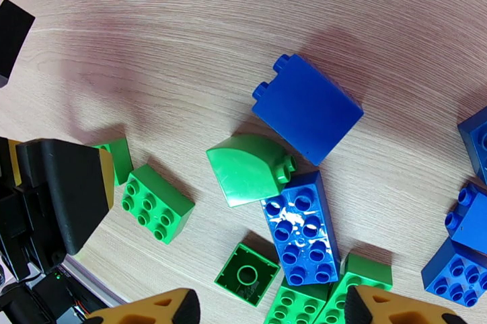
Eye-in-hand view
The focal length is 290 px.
To shift a digital zoom from framing the blue two-by-four lego seen at [459, 273] to framing the blue block seen at [301, 104], which horizontal direction must the view pan in the image, left or right? -> left
If paper is unrolled rightward across the image from beyond both, which of the blue two-by-four lego seen at [459, 273] or the blue block seen at [301, 104] vanishes under it first? -> the blue block
Which side of the photo, bottom or top, should a crop start from so that the blue block seen at [301, 104] disappears before the blue two-by-four lego seen at [459, 273]? -> top
